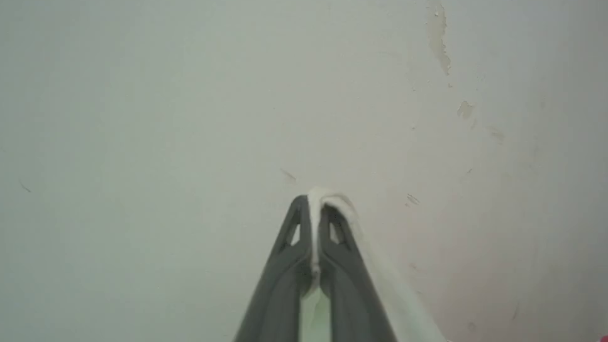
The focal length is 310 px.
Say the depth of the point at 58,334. The camera is 258 millimeters from the point at 58,334.
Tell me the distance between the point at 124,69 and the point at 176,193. I'd say 109 millimeters.
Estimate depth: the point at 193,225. The point at 193,225 sits about 265 millimeters away.
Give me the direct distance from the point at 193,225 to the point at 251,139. Roughly 89 millimeters.
